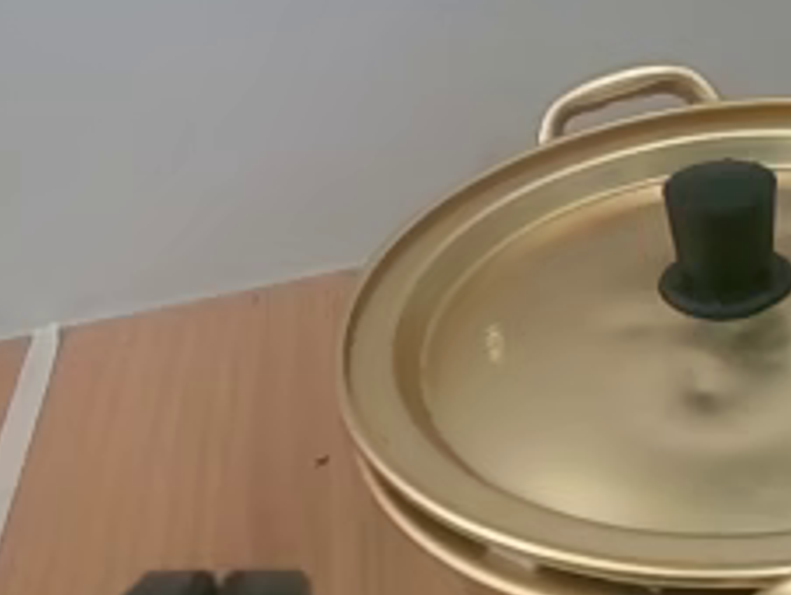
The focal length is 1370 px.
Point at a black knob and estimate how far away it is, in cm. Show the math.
Pixel: (726, 274)
Opposite edges: (707, 162), (733, 317)
Size in the image = sqrt((733 - 707)^2 + (317 - 162)^2) = 157 px
Actual size ≈ 3.2 cm
Depth = focal length * actual size / size in the image = 1370 * 3.2 / 157 = 27.9 cm
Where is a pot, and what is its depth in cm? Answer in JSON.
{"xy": [782, 407], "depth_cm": 24.9}
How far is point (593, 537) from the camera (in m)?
0.23
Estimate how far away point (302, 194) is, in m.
0.49
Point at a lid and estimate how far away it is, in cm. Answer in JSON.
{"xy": [719, 344], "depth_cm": 26.7}
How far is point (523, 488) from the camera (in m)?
0.25
